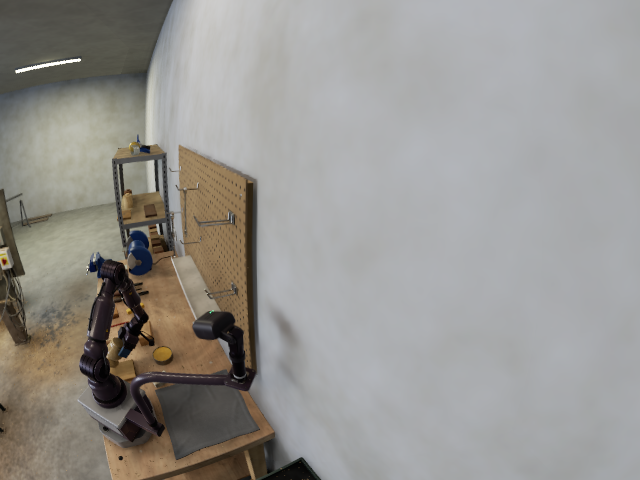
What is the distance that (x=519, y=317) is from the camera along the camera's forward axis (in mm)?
199

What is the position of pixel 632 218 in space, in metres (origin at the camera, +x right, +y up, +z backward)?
(0.221, 0.015, -0.111)

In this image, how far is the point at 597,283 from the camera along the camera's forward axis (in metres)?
0.139

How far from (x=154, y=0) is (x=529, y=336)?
9.953ft

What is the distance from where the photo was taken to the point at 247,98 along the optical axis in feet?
1.817

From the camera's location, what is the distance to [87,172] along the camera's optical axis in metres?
4.793

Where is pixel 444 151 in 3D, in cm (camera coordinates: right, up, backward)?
(11.6, 8.2, -23.7)

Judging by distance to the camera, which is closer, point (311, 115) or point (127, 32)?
point (311, 115)

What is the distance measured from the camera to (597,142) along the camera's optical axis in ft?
0.408

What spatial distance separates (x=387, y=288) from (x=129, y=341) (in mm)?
1033

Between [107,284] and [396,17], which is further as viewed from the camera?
[107,284]

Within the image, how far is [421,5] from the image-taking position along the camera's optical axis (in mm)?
207

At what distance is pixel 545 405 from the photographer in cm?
17.3

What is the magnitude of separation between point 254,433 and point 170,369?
466mm

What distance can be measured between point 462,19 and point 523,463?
45.8 cm

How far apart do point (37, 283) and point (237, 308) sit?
389.0cm

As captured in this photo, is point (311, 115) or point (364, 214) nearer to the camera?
point (364, 214)

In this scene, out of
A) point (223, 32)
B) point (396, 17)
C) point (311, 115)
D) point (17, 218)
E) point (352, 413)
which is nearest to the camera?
point (396, 17)

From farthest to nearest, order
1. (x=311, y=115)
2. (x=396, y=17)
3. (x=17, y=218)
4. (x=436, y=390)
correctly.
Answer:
1. (x=17, y=218)
2. (x=311, y=115)
3. (x=436, y=390)
4. (x=396, y=17)

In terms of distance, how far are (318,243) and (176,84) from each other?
150.6 centimetres

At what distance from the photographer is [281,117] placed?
1.488 ft

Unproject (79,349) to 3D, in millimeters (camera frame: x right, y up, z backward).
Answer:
(-2201, -1002, -1789)

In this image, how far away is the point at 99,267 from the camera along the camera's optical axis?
4.872 ft
